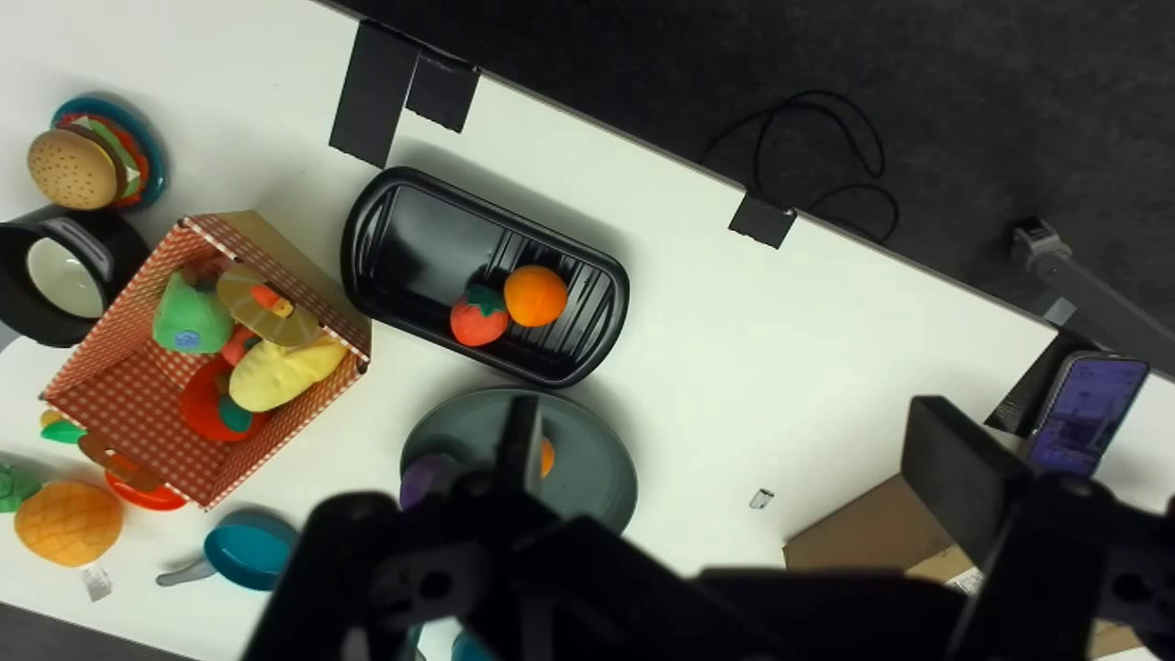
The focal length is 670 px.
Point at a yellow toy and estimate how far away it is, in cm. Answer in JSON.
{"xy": [279, 370], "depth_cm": 58.7}
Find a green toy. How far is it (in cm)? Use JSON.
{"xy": [194, 319], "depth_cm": 57.1}
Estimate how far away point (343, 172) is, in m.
0.585
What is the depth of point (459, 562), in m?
0.114
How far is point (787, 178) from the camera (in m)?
1.350
